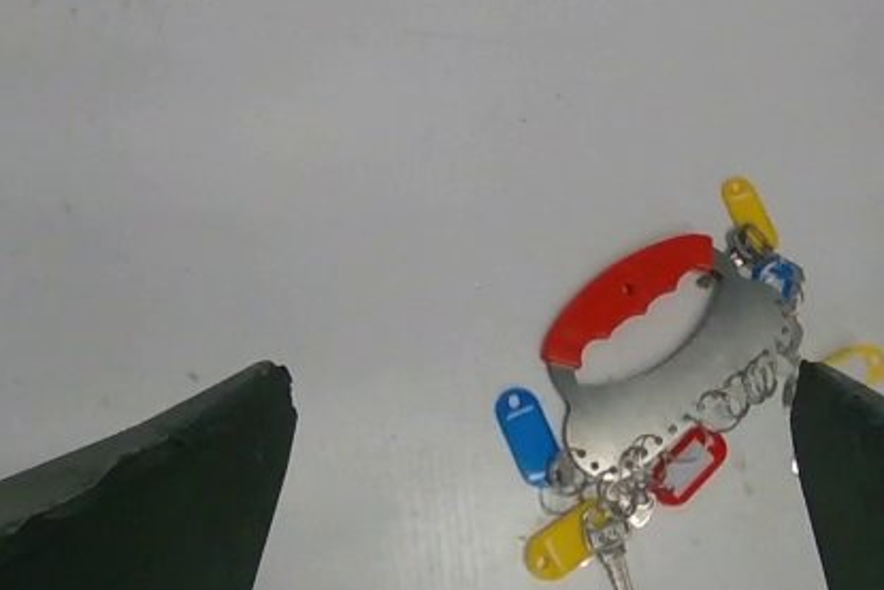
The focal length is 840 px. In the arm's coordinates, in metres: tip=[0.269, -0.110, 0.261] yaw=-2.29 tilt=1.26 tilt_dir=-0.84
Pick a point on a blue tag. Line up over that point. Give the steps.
Blue tag: at (527, 429)
Going straight down, the gripper lands at: (352, 495)
Gap right in the picture: about 0.079 m
Gap up in the picture: about 0.034 m
Picture right, in the arm's axes = (cos(yaw), sin(yaw)) = (cos(-2.29), sin(-2.29)) = (-0.659, -0.752)
Picture up, in the arm's axes = (-sin(yaw), cos(yaw)) = (0.752, -0.659)
Move = gap right * picture right + gap up * picture up = 0.079 * (-0.659, -0.752) + 0.034 * (0.752, -0.659) = (-0.026, -0.082) m
Target = tip + move = (0.269, -0.110) + (-0.026, -0.082) = (0.243, -0.192) m
Distance to move = sqrt((-0.026)^2 + (-0.082)^2) = 0.086 m
Lined up already (within 0.02 m)? 0.086 >= 0.02, so no
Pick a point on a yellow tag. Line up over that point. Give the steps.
Yellow tag: at (554, 550)
Going straight down, the gripper lands at: (352, 495)
Gap right in the picture: about 0.092 m
Gap up in the picture: about -0.020 m
Picture right, in the arm's axes = (cos(yaw), sin(yaw)) = (cos(-2.29), sin(-2.29)) = (-0.659, -0.752)
Picture up, in the arm's axes = (-sin(yaw), cos(yaw)) = (0.752, -0.659)
Move = gap right * picture right + gap up * picture up = 0.092 * (-0.659, -0.752) + (-0.020) * (0.752, -0.659) = (-0.076, -0.056) m
Target = tip + move = (0.269, -0.110) + (-0.076, -0.056) = (0.193, -0.166) m
Distance to move = sqrt((-0.076)^2 + (-0.056)^2) = 0.094 m
Lined up already (within 0.02 m)? 0.094 >= 0.02, so no
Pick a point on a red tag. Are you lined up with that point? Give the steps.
Red tag: at (693, 461)
Going straight down, the gripper lands at: (352, 495)
Gap right in the picture: about 0.167 m
Gap up in the picture: about 0.024 m
Picture right, in the arm's axes = (cos(yaw), sin(yaw)) = (cos(-2.29), sin(-2.29)) = (-0.659, -0.752)
Picture up, in the arm's axes = (-sin(yaw), cos(yaw)) = (0.752, -0.659)
Move = gap right * picture right + gap up * picture up = 0.167 * (-0.659, -0.752) + 0.024 * (0.752, -0.659) = (-0.092, -0.141) m
Target = tip + move = (0.269, -0.110) + (-0.092, -0.141) = (0.177, -0.251) m
Distance to move = sqrt((-0.092)^2 + (-0.141)^2) = 0.168 m
Lined up (within 0.02 m)? 0.168 >= 0.02, so no
